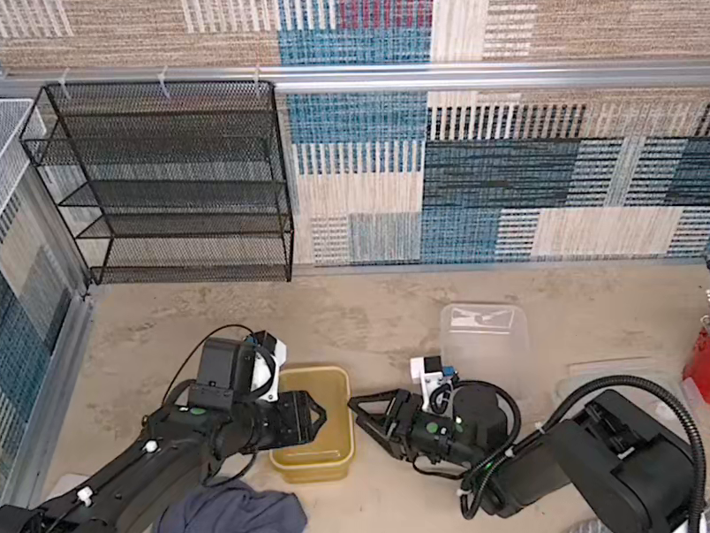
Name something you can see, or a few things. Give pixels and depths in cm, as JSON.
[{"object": "black wire mesh shelf", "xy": [154, 180], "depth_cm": 111.4}]
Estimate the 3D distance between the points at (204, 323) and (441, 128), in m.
0.52
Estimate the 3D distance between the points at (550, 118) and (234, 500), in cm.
74.1
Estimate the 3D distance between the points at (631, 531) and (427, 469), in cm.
35.5
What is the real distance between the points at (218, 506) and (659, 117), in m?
0.88
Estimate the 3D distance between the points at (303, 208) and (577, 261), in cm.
52.4
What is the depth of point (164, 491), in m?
0.58
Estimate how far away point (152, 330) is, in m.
1.16
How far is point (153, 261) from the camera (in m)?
1.24
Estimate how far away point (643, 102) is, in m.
1.03
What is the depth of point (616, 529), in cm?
61.6
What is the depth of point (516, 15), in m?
0.91
